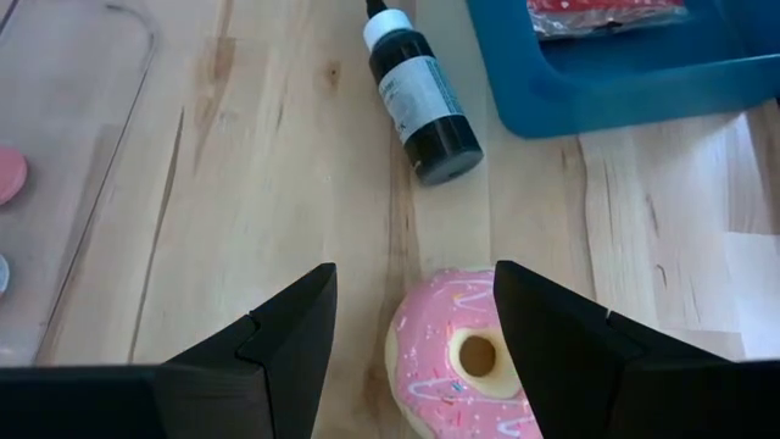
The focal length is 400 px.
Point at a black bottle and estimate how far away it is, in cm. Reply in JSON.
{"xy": [443, 148], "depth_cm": 19.1}
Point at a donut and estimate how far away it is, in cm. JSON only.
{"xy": [458, 395], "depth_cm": 16.2}
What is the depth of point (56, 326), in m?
0.189
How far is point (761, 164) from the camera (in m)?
0.231
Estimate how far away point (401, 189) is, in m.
0.217
